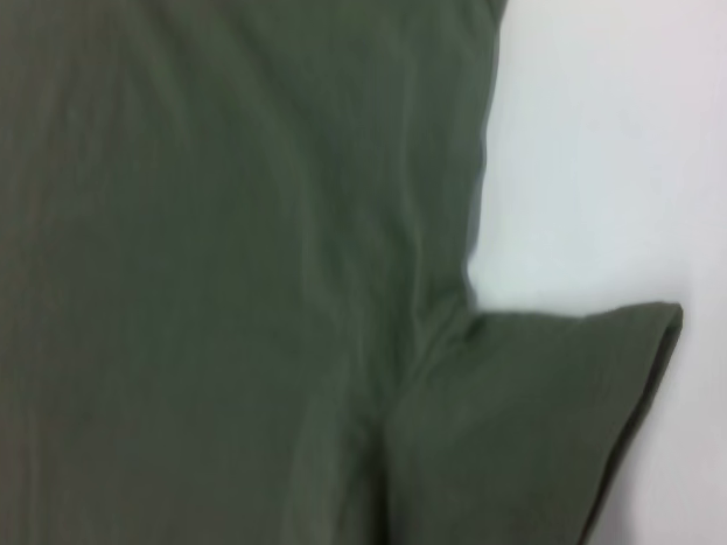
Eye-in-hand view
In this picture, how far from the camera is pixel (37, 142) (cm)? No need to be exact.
Depth: 41 cm.
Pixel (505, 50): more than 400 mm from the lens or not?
no
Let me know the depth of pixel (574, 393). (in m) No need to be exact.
Roughly 0.26 m.
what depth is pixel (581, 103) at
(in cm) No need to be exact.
The camera is 29 cm from pixel (581, 103).
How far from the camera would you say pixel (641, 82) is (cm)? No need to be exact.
28 cm from the camera.
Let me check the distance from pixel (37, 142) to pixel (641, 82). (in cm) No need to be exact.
Roughly 32 cm.
